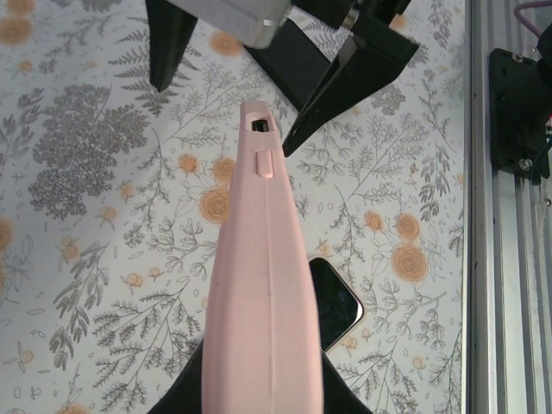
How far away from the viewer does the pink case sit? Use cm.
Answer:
The pink case sits about 6.3 cm away.
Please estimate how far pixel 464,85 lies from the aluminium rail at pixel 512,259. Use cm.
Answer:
approx 23.9 cm
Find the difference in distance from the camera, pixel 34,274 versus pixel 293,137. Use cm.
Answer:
Estimated 9.8 cm.
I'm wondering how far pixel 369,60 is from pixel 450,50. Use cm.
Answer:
45.6 cm
